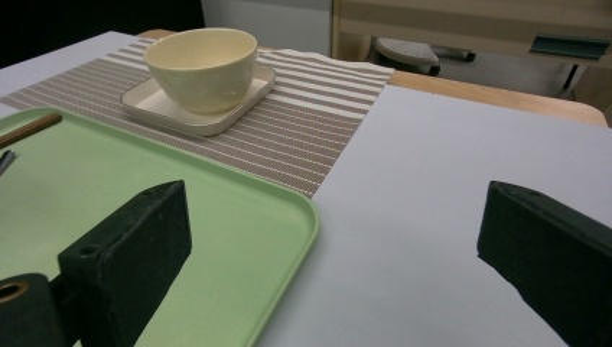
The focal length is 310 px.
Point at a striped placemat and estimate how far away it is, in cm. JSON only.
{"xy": [286, 140], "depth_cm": 32.3}
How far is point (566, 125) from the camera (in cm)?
33.6
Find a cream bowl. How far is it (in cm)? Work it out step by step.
Position in the image: (192, 74)
Edges: (149, 70), (253, 70)
Size in the image = 253 - 149 = 104 px
True size: about 10.4 cm
Distance from the camera = focal length * true size / size in the image = 310 * 10.4 / 104 = 31.0 cm
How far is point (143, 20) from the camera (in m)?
1.128
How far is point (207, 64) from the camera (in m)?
0.394
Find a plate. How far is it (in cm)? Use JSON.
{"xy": [147, 103], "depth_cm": 38.5}
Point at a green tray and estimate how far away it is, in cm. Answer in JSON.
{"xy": [84, 165], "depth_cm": 29.6}
